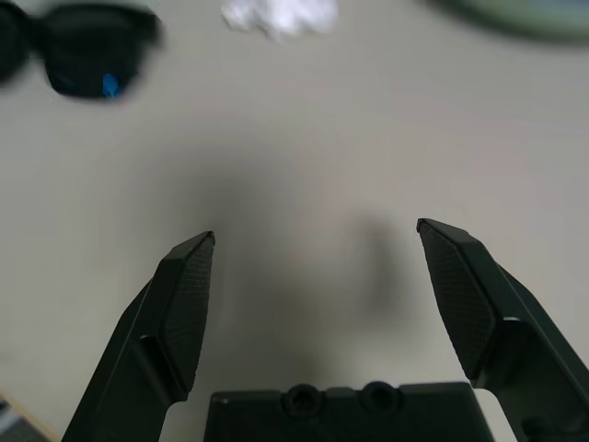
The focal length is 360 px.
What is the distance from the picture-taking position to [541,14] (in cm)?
17.4

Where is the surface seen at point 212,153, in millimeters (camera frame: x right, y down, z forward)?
(-37, -32, 173)

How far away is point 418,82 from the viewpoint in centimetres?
17.3

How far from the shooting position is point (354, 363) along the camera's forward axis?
0.134 metres

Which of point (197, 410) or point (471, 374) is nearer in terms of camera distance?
point (471, 374)

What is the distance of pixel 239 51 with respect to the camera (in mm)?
193

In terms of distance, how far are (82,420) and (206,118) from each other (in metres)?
0.145

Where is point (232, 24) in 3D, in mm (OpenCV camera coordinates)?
(-31, -110, 200)

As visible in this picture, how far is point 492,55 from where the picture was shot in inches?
6.82

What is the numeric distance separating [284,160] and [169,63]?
9.0 centimetres

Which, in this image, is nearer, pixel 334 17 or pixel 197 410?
pixel 197 410

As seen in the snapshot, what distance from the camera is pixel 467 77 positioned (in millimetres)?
171

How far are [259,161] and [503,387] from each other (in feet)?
0.411

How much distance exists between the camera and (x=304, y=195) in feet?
0.524

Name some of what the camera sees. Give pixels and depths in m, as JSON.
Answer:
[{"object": "sunglasses", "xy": [83, 55], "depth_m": 0.192}]

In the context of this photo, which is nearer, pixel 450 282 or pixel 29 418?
pixel 450 282

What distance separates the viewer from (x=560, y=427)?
0.211ft

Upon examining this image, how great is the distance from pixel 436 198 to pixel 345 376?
8.1cm
